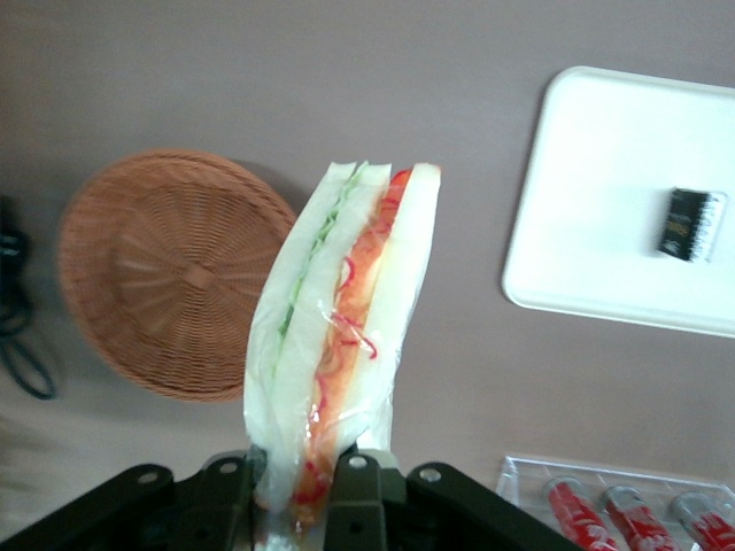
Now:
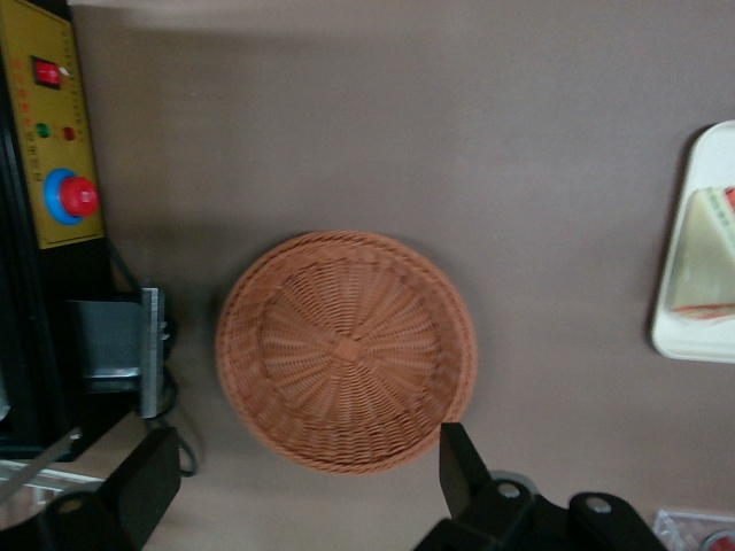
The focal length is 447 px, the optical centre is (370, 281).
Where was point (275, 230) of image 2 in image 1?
[127, 148]
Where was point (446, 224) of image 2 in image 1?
[301, 155]
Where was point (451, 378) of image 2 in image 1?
hidden
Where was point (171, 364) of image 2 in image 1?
[25, 283]
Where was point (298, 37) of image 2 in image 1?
out of view
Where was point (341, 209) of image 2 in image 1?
[194, 131]
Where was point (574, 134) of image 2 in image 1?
[431, 69]
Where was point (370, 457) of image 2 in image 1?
[217, 386]
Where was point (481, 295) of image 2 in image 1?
hidden
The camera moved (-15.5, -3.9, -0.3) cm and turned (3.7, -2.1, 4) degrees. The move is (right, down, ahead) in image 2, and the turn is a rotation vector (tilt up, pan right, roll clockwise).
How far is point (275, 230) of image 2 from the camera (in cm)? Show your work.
Match in image 1: (127, 148)
Lens distortion: small
With the camera's turn undone = (127, 148) rotated by (-3.7, 2.1, -4) degrees = (144, 197)
Parallax in x = 144 - 275 = -131 px
Pixels from centre = 144 - 370 = -226 px
Depth = (focal length · move right - pixels from centre · move ahead) / parallax = (447 · (-15.5) - (-226) · (-0.3)) / (-131) = (-6928.5 - 67.8) / (-131) = -6996.3 / (-131) = 53.4 cm
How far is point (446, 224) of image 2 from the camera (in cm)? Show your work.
Match in image 1: (301, 155)
Lens distortion: small
With the camera's turn undone = (301, 155) rotated by (-3.7, 2.1, -4) degrees = (311, 191)
Parallax in x = 311 - 446 = -135 px
Pixels from centre = 311 - 370 = -59 px
Depth = (focal length · move right - pixels from centre · move ahead) / parallax = (447 · (-15.5) - (-59) · (-0.3)) / (-135) = (-6928.5 - 17.7) / (-135) = -6946.2 / (-135) = 51.5 cm
